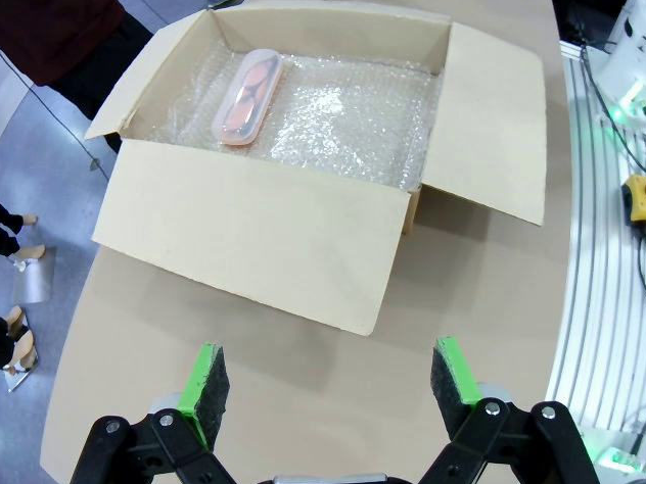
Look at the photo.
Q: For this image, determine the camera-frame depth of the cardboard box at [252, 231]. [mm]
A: 338 mm from the camera.
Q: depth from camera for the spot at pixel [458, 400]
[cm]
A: Close to 10 cm.
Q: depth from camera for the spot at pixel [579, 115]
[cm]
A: Somewhere near 59 cm.
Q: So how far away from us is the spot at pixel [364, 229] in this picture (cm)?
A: Somewhere near 32 cm.
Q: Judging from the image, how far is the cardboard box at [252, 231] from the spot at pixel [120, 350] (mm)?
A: It's about 252 mm.
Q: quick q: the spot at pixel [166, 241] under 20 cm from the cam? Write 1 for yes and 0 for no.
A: 0
